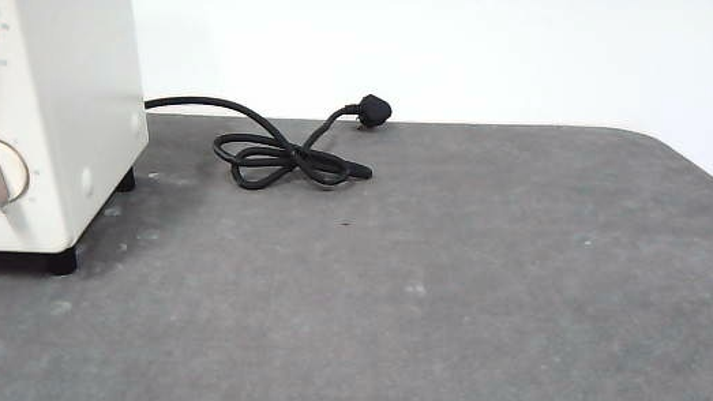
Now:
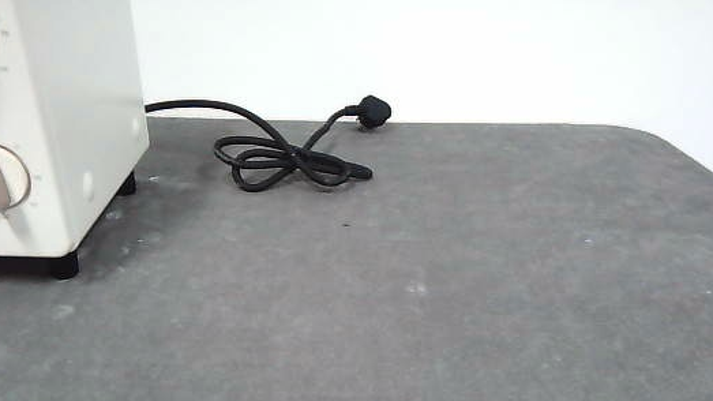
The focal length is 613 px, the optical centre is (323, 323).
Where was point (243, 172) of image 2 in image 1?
[242, 170]
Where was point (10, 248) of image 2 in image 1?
[8, 244]
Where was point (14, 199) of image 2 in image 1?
[12, 194]
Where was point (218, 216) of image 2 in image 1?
[217, 213]
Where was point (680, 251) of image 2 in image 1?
[679, 254]
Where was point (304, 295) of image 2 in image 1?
[303, 293]
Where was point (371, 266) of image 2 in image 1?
[370, 266]
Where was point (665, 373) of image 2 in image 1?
[664, 375]
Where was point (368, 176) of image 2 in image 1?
[368, 176]
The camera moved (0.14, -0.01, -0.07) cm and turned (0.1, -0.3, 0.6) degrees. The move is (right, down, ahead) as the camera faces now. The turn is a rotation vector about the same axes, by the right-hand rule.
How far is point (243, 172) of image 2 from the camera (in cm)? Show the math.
Same point in image 1: (242, 170)
Lens distortion: small
Without the rotation = (242, 170) rotated by (-0.1, 0.3, -0.6) degrees = (244, 172)
Disparity in x = 244 - 243 = 1 px, too small to triangulate
Depth ≈ 57.4 cm
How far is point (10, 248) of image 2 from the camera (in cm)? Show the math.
Same point in image 1: (8, 244)
Lens distortion: small
Without the rotation = (8, 244) rotated by (-0.1, 0.3, -0.6) degrees = (11, 249)
Disparity in x = 11 - 10 = 1 px, too small to triangulate
Depth ≈ 37.1 cm
